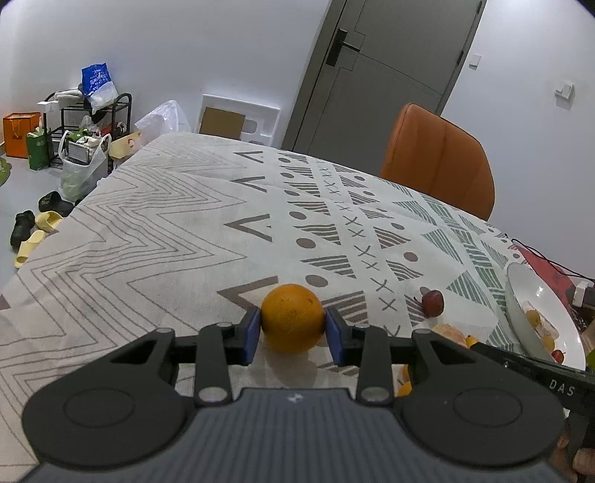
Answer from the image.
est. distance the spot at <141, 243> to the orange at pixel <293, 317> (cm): 13.7
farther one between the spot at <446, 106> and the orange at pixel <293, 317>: spot at <446, 106>
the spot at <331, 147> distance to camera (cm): 161.0
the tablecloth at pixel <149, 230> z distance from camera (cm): 20.7
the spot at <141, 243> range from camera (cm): 19.3
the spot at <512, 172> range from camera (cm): 92.1
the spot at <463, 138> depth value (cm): 70.7
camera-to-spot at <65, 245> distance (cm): 16.4
